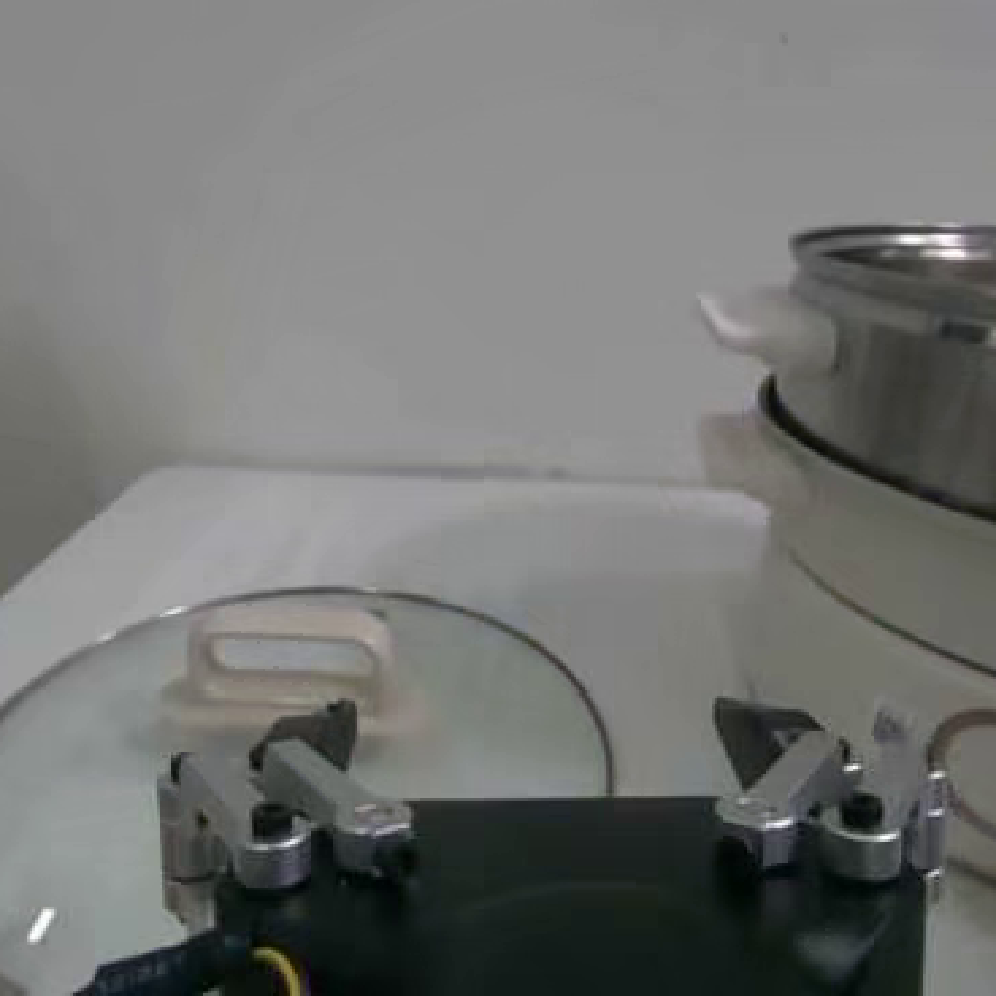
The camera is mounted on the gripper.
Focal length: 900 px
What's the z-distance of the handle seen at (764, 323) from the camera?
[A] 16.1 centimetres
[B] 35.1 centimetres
B
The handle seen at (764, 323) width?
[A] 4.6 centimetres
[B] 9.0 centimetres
A
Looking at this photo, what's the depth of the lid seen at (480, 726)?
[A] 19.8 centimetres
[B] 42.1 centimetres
B
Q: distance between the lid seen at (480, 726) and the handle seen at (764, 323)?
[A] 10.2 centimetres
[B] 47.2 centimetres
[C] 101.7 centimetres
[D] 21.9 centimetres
D
